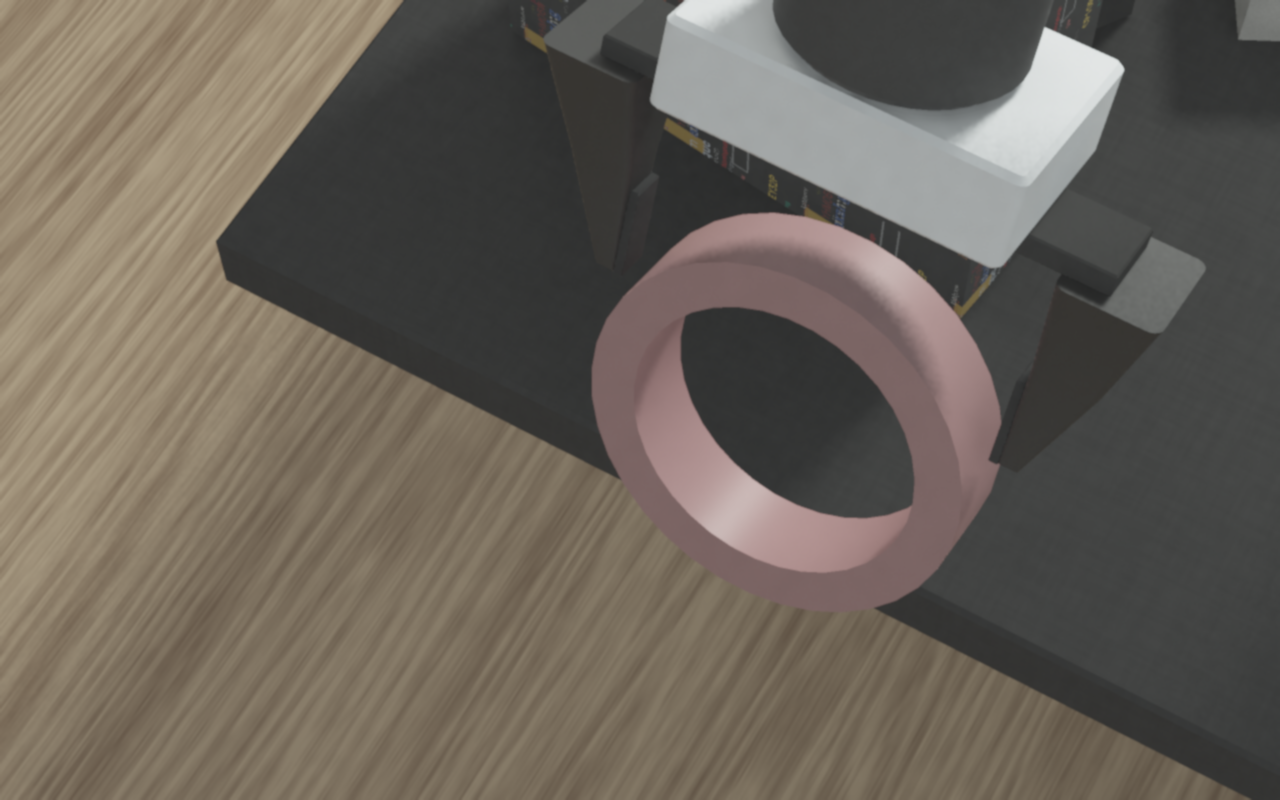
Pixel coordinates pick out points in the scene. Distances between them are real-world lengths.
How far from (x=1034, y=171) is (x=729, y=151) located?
395mm

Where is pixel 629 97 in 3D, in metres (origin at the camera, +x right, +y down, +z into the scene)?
(-0.002, -0.069, 0.589)

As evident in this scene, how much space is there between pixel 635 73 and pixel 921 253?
31.6 centimetres

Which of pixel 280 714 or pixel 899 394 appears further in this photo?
pixel 280 714

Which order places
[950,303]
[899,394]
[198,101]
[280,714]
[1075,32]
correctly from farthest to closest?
[198,101] > [280,714] > [950,303] > [1075,32] > [899,394]

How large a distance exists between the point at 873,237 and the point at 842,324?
1.015 feet

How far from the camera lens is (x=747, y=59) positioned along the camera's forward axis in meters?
0.55

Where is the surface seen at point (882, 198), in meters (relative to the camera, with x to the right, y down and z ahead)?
(0.051, -0.043, 0.549)

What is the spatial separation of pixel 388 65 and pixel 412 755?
0.72 metres

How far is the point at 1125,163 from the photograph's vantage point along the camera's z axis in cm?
93.5

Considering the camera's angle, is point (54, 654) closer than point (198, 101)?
Yes

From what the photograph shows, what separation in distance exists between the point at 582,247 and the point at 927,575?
322mm

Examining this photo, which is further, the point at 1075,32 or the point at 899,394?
the point at 1075,32

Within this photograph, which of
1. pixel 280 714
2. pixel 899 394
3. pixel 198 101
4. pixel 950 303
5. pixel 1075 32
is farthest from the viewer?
pixel 198 101

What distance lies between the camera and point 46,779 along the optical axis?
1.58 metres

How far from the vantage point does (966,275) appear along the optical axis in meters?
0.88

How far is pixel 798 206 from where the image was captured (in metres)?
0.92

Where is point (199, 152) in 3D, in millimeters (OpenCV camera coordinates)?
(-308, -173, 1814)

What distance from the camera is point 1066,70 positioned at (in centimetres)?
56.2

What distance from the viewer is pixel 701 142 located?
932 mm

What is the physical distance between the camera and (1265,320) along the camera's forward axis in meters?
0.90

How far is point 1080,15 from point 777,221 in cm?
23.3

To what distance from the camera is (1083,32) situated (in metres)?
0.82
